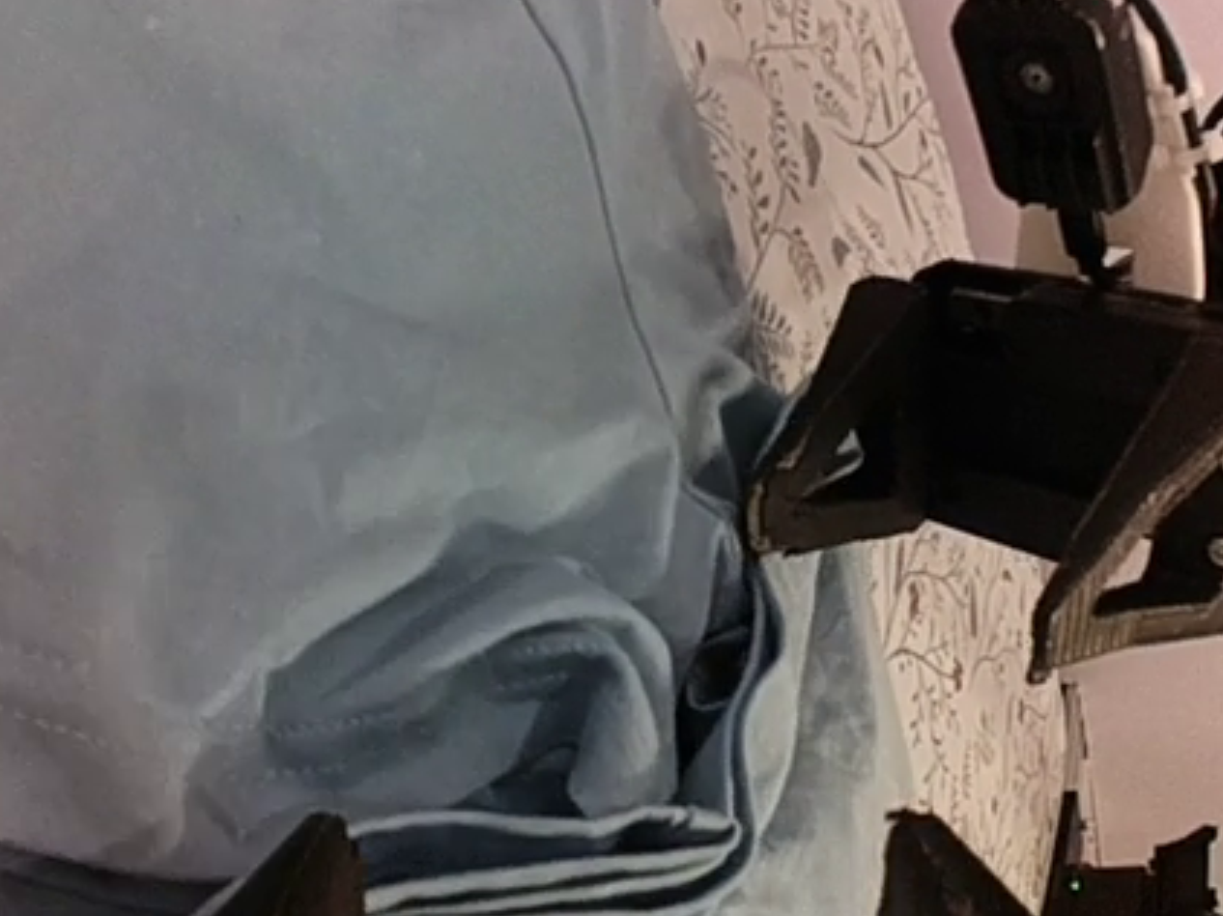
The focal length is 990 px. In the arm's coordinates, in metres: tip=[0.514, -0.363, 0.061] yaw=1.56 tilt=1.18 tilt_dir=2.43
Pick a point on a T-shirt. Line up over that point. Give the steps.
T-shirt: pixel (285, 262)
Spot straight below the gripper: (270, 808)
Offset right in the picture ~ -0.005 m
Offset up in the picture ~ 0.081 m
Picture right, in the arm's axes = (cos(yaw), sin(yaw)) = (cos(1.56), sin(1.56)) = (0.011, 1.000)
Picture up, in the arm's axes = (-sin(yaw), cos(yaw)) = (-1.000, 0.011)
Move = offset right * picture right + offset up * picture up = -0.005 * (0.011, 1.000) + 0.081 * (-1.000, 0.011) = (-0.081, -0.004) m
New position = tip + move = (0.514, -0.363) + (-0.081, -0.004) = (0.433, -0.367) m
Length of the move = sqrt((-0.081)**2 + (-0.004)**2) = 0.081 m
Already lined up (within 0.02 m)? 0.081 >= 0.02, so no
